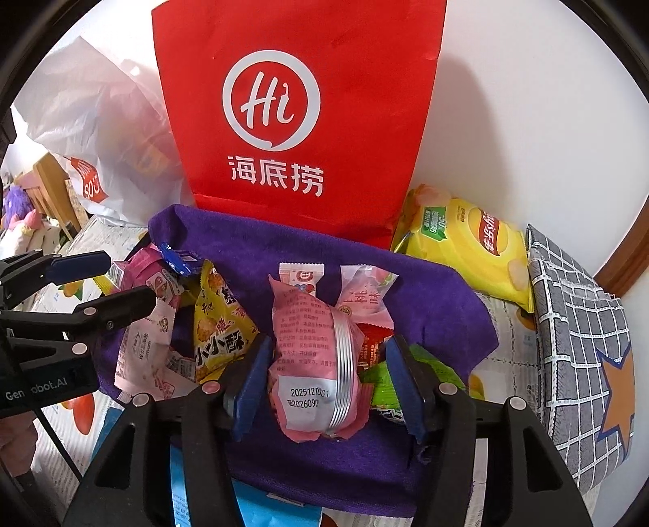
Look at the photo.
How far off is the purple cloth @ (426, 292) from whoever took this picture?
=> ~21.7 cm
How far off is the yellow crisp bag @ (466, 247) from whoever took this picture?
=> ~22.6 cm
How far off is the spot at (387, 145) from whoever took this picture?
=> ~15.0 cm
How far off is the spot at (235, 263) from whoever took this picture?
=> ~24.5 cm
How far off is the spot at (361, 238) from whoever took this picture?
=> ~22.4 cm
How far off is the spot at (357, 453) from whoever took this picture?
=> ~14.5 cm
